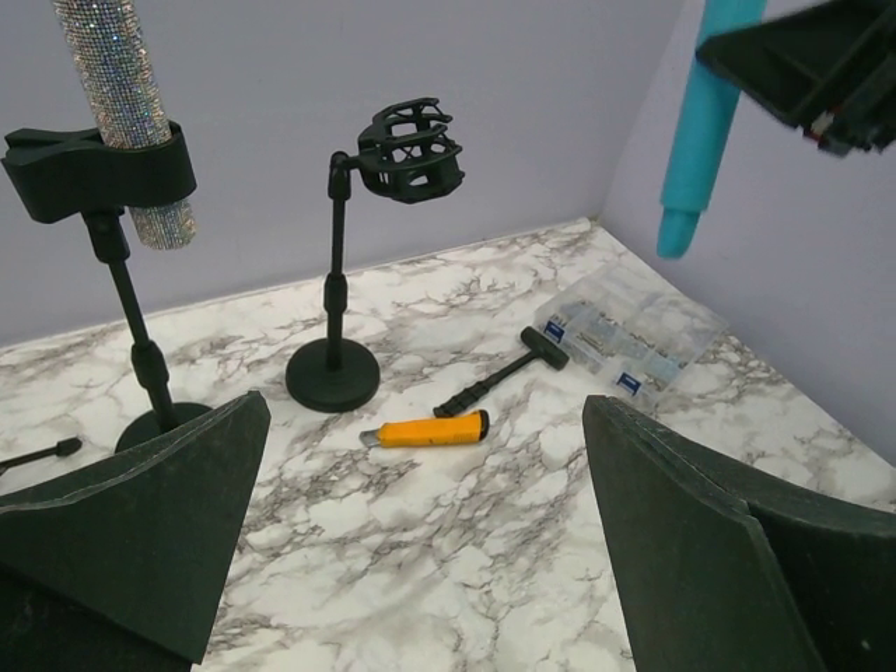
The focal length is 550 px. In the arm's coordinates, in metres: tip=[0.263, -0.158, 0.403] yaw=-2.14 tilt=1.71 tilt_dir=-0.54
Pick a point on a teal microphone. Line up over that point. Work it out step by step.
Teal microphone: at (710, 98)
Where the gripper would land: below the image
Offset right in the image: about 0.163 m
Offset up in the image: about 0.252 m
Image right, in the arm's axes = (cos(yaw), sin(yaw)) = (cos(-2.14), sin(-2.14)) = (-0.539, -0.842)
Image up, in the arm's axes = (-sin(yaw), cos(yaw)) = (0.842, -0.539)
Move = offset right * image right + offset up * image up = 0.163 * (-0.539, -0.842) + 0.252 * (0.842, -0.539) = (0.124, -0.273) m
Target = tip + move = (0.263, -0.158) + (0.124, -0.273) = (0.387, -0.431) m
Length of the move = sqrt(0.124^2 + (-0.273)^2) = 0.300 m
Lined up before the move (within 0.02 m)? 0.300 >= 0.02, so no
